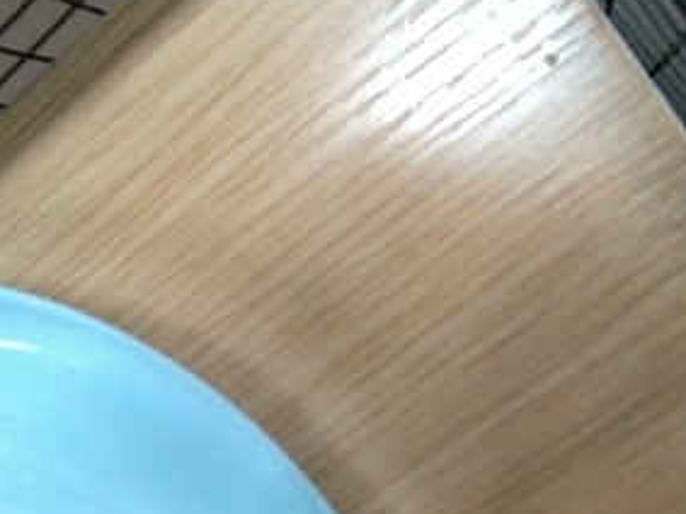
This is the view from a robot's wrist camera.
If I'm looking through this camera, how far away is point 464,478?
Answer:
About 16.7cm
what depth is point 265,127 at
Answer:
About 16.8cm
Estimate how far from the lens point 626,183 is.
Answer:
About 15.6cm
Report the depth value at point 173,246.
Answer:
About 17.4cm
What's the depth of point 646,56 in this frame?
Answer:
About 16.5cm
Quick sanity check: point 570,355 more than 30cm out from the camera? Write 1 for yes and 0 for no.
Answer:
0
